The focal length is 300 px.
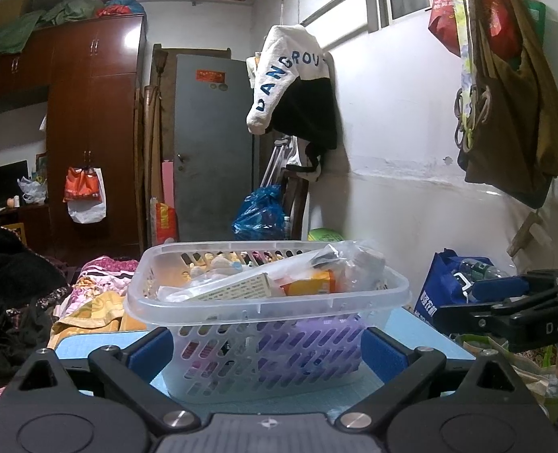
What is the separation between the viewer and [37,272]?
991mm

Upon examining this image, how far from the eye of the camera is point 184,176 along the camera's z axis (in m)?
2.653

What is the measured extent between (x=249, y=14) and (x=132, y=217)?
250.6 cm

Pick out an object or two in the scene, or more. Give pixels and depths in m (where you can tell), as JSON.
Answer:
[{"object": "clear plastic basket", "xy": [266, 298]}, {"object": "flat cream box", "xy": [233, 287], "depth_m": 0.256}]

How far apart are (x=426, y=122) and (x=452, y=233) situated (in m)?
0.411

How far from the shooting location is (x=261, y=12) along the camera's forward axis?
2385mm

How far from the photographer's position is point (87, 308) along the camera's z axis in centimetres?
84.0

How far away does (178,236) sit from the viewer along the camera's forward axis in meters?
2.716

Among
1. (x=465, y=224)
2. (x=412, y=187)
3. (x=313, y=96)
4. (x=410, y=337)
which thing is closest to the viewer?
(x=410, y=337)

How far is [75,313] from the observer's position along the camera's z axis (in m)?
0.805

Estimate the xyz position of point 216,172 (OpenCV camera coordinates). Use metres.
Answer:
(-0.582, -0.516, 2.770)

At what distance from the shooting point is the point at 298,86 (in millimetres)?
1358

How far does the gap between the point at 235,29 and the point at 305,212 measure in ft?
7.557

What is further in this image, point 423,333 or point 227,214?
point 227,214

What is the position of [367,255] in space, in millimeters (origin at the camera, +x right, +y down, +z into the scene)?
(99, 31, 326)

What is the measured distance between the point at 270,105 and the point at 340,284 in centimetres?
110.8

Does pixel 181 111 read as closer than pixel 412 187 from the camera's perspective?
No

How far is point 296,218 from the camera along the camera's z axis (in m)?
1.842
